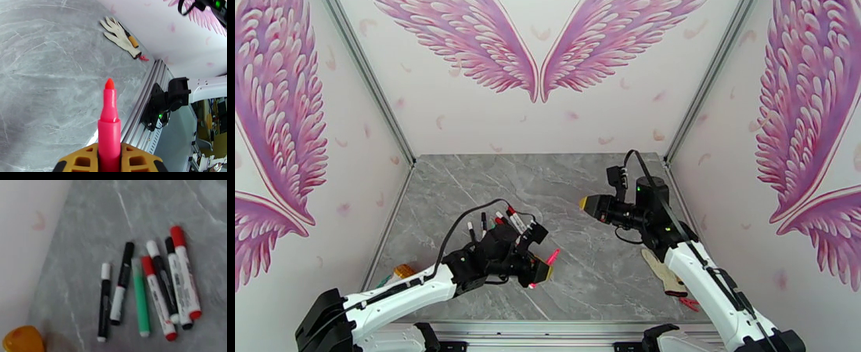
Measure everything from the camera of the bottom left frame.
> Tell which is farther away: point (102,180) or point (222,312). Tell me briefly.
I think point (102,180).
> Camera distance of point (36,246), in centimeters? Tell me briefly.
Point (36,246) sits about 82.4 centimeters away.
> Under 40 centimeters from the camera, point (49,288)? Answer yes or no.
no
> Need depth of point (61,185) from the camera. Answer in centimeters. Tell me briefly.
About 85.2 centimeters.
